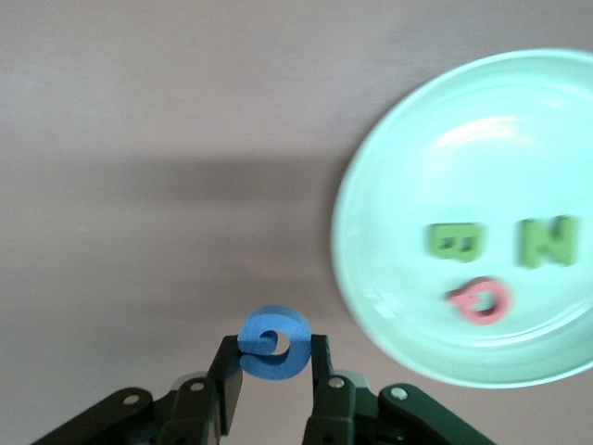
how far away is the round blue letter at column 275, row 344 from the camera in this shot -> It's 5.7 in away.
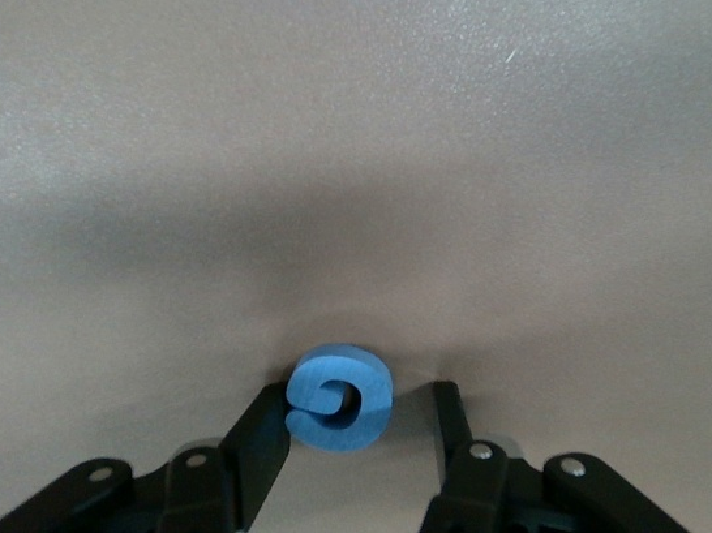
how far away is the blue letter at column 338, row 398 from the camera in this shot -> It's 5.7 in away.
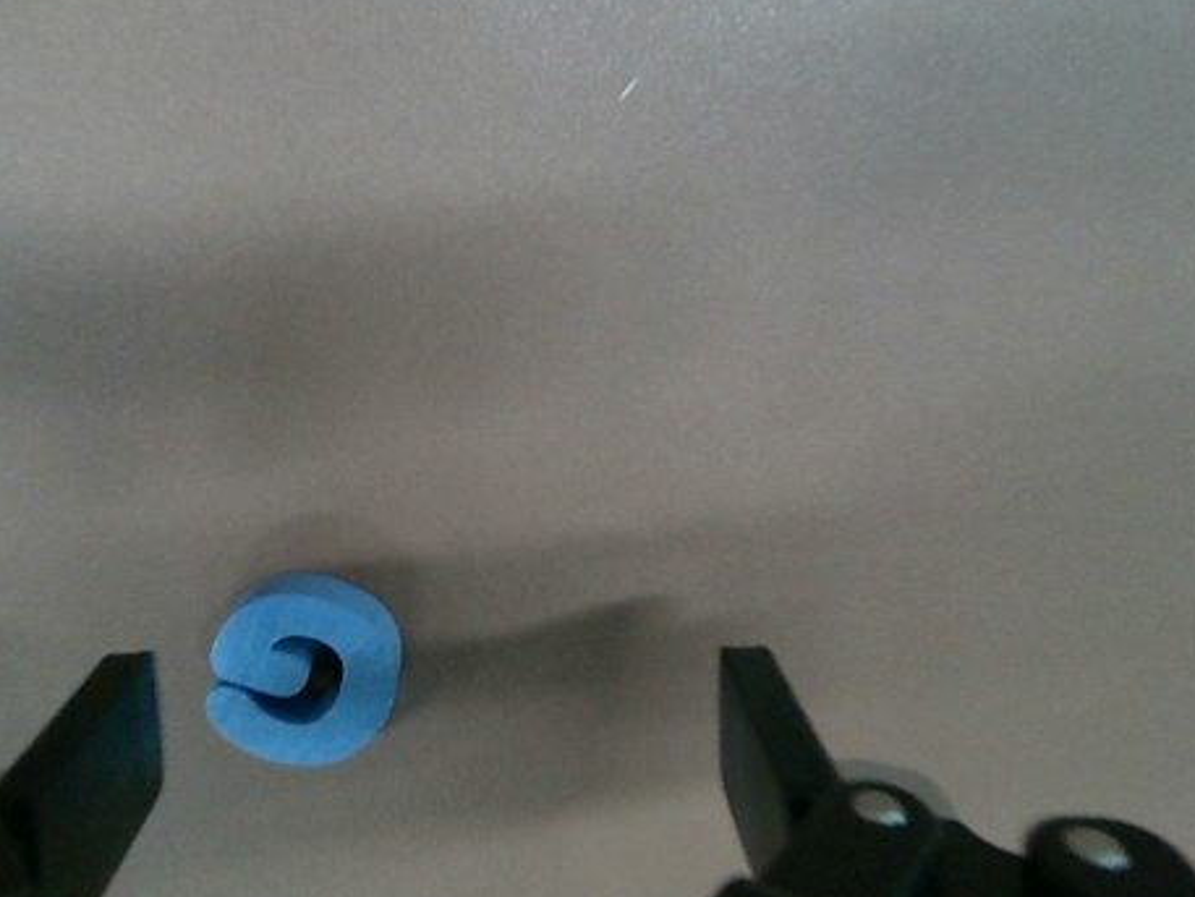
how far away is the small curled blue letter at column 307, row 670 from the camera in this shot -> It's 6.5 in away.
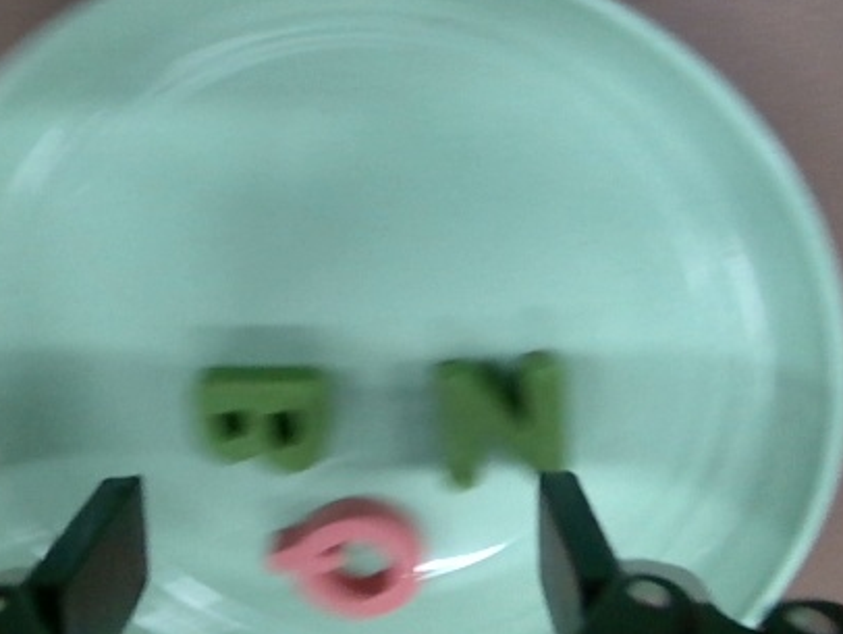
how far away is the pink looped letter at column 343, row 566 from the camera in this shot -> It's 7.9 in away.
